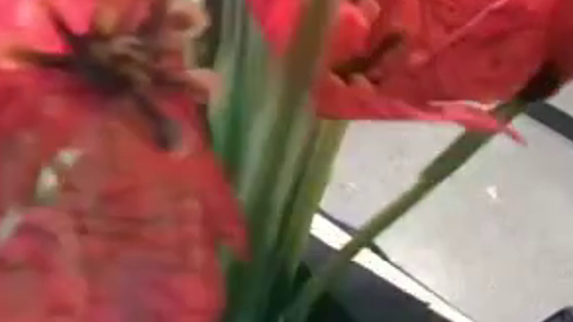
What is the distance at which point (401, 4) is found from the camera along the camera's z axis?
3.48 inches

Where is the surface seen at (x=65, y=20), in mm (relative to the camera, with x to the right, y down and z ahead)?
(-27, -17, 74)

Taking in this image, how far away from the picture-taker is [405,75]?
3.57 inches

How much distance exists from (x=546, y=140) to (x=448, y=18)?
62.80 inches

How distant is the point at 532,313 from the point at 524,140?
0.430m

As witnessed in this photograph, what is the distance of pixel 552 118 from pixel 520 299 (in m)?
0.501

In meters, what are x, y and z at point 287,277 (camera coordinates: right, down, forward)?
(0.000, 0.017, 0.092)

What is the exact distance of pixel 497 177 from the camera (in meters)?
1.502

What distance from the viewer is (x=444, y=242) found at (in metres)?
1.386

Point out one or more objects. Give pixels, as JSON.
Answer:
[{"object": "blooms", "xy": [85, 199]}]

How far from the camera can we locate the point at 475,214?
1.435 meters

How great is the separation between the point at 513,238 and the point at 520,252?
0.032 meters

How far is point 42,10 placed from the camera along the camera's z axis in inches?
2.91

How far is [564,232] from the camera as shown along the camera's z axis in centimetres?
143.9

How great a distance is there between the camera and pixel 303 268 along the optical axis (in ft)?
0.303
